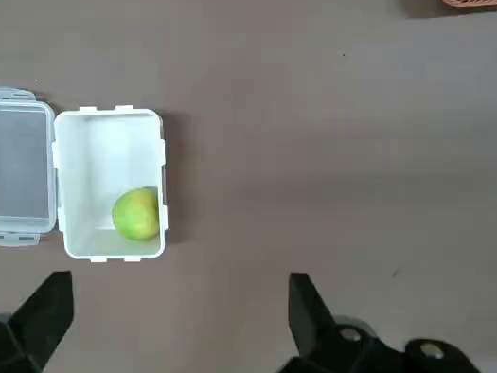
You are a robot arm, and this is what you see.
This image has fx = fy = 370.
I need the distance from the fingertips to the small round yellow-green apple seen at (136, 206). around 426 mm
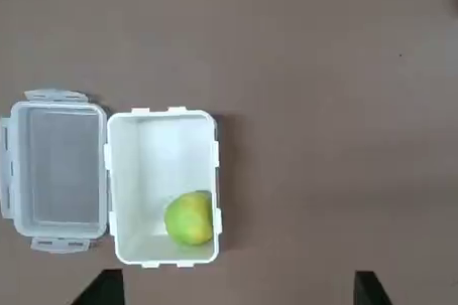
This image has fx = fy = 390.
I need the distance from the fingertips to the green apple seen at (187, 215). around 449 mm
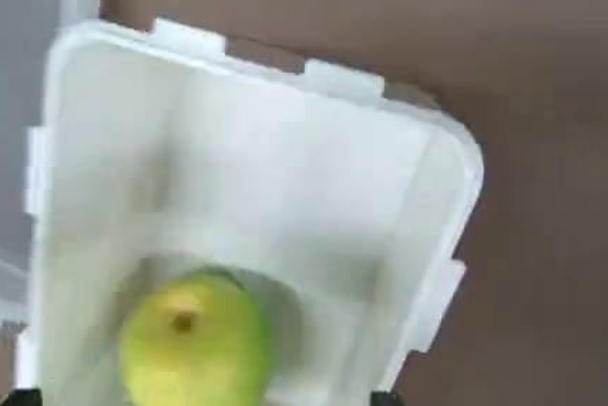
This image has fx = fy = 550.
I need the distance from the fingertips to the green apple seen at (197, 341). around 114 mm
